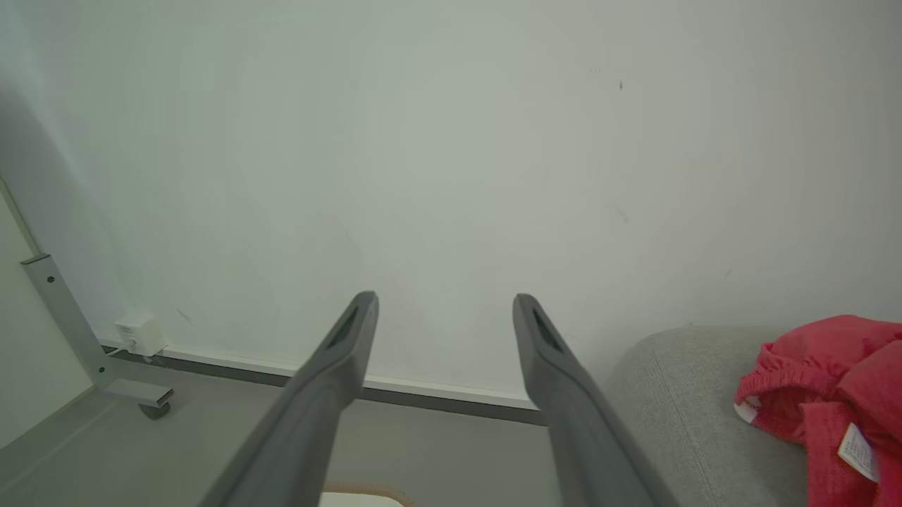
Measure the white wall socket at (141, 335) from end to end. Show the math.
True size ≈ 10.3 cm
Edges: (131, 315), (151, 356)
Size in pixels = √((151 - 131)² + (356 - 315)²) = 46 px
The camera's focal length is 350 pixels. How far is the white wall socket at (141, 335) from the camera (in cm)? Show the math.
Depth = focal length · true size / size in pixels = 350 · 10.3 / 46 = 78.4 cm
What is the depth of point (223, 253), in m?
0.645
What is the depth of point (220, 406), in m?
0.723
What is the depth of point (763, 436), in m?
0.250
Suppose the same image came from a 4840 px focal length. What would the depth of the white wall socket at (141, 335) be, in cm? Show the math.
Depth = focal length · true size / size in pixels = 4840 · 10.3 / 46 = 1083.7 cm
